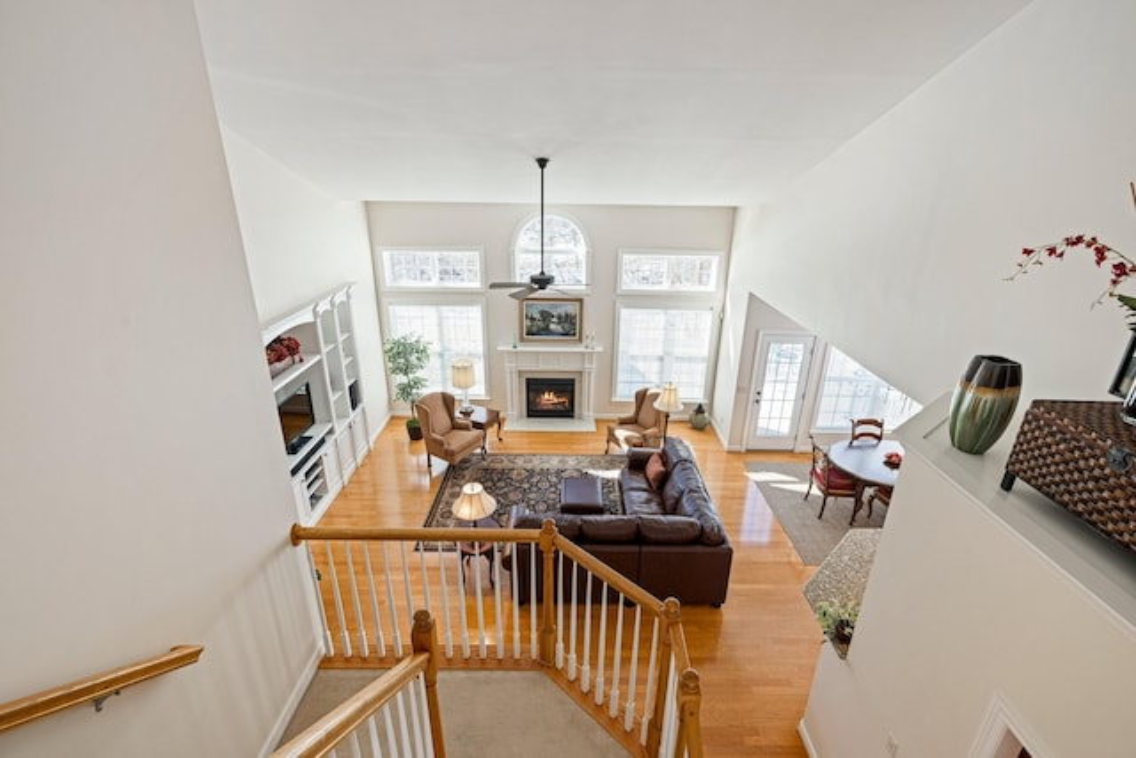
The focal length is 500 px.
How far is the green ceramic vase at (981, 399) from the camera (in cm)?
185.5
